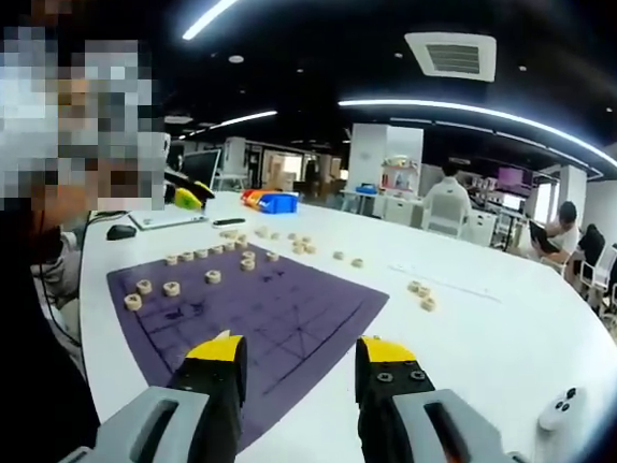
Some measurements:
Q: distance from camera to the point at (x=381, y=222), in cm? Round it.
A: 103 cm
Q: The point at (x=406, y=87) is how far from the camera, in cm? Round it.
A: 270 cm
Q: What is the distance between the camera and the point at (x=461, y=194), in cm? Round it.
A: 218 cm
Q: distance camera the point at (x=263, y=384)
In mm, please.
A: 177 mm
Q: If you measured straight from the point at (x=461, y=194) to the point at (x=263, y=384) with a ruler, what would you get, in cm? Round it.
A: 278 cm
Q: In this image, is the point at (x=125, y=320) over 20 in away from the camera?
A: No
